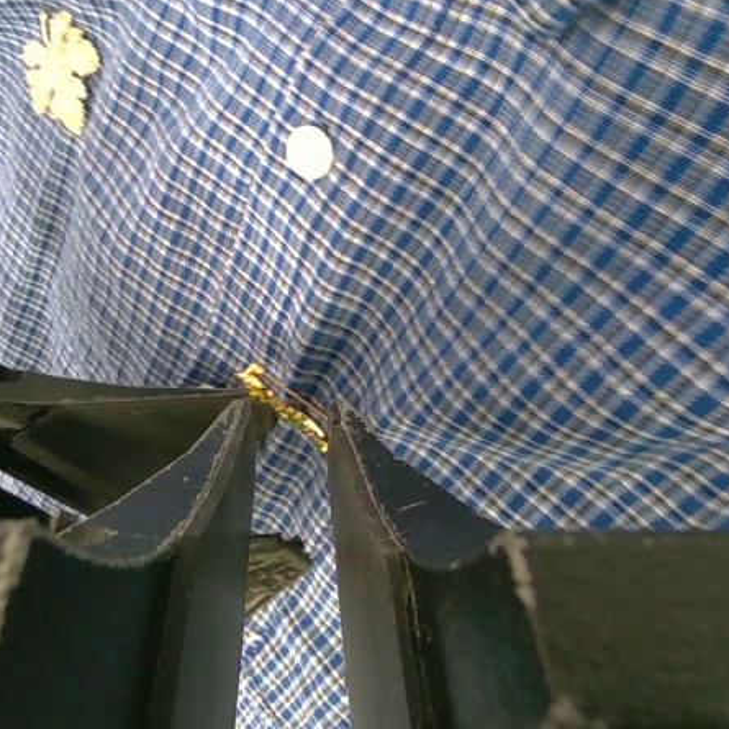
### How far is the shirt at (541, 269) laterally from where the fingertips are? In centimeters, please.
right 4.9

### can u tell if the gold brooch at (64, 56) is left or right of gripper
left

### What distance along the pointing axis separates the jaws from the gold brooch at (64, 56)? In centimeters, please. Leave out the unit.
14.5

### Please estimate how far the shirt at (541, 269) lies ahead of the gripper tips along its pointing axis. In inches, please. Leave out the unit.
0.3

